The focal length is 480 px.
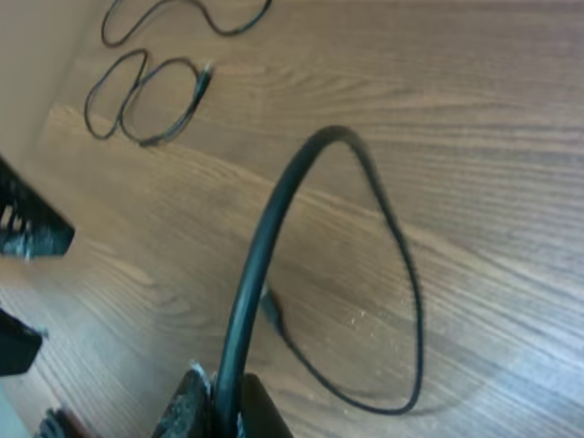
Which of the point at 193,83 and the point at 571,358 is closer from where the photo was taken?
the point at 571,358

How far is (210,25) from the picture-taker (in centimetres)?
64.1

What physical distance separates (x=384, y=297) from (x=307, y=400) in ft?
0.363

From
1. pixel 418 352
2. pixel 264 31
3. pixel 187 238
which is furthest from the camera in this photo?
pixel 264 31

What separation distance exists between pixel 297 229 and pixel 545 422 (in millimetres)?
245

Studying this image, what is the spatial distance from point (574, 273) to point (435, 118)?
16.5cm

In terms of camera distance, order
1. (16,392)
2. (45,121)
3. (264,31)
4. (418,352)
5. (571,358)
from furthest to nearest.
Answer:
(45,121) > (16,392) > (264,31) > (418,352) > (571,358)

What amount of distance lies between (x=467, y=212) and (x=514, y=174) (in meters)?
0.043

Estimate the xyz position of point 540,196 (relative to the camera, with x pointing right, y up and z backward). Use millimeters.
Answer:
(180, 16, -370)

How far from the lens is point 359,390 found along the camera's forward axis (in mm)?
389

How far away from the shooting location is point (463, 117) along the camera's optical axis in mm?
419

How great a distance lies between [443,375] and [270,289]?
170 millimetres

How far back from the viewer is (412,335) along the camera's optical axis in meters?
0.383

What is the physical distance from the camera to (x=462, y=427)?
1.139ft

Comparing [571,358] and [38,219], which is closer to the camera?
[38,219]

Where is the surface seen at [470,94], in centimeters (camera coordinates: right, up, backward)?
(14.9, 10.6, -42.2)

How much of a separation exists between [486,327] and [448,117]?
178 millimetres

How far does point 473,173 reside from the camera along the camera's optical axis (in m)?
0.400

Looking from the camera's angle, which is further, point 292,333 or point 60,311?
point 60,311

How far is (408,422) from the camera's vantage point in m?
0.365

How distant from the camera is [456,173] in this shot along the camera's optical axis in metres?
0.407

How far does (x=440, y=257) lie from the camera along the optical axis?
1.286 ft

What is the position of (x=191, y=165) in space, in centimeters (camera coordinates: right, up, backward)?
(-12.4, 6.6, -57.3)
